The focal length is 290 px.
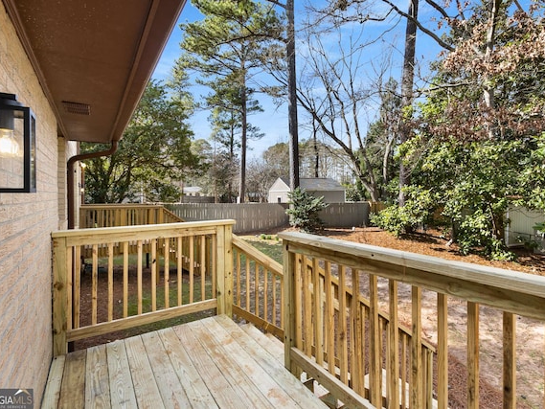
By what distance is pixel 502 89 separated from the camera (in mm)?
7805

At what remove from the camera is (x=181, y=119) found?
1266cm

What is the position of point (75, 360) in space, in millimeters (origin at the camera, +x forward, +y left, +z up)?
(2320, 1568, -1242)

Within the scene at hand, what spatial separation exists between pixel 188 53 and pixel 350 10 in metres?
8.12

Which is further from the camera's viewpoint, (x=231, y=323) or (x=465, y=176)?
(x=465, y=176)

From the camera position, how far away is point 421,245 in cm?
831

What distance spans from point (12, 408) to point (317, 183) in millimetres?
20039

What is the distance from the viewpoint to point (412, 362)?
1.35 metres

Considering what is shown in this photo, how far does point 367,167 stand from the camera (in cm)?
1313

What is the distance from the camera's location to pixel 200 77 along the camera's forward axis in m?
14.8

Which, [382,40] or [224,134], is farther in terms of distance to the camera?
[224,134]

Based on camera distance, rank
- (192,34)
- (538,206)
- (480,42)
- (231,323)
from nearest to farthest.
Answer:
(231,323)
(538,206)
(480,42)
(192,34)

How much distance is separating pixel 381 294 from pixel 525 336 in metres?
1.92

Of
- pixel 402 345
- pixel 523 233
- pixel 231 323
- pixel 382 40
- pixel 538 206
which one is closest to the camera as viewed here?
pixel 402 345

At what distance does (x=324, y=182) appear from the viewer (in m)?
21.1

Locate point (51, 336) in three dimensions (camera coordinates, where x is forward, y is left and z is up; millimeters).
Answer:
(2350, 1778, -1063)

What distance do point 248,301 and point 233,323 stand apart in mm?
334

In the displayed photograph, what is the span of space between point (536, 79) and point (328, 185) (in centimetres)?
1417

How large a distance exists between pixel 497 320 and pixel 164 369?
4.55 metres

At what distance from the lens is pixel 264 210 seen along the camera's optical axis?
12667mm

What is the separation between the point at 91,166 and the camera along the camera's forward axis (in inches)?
427

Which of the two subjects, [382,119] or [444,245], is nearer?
[444,245]

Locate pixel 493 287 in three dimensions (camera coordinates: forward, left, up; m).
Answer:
(1.02, -0.80, -0.30)
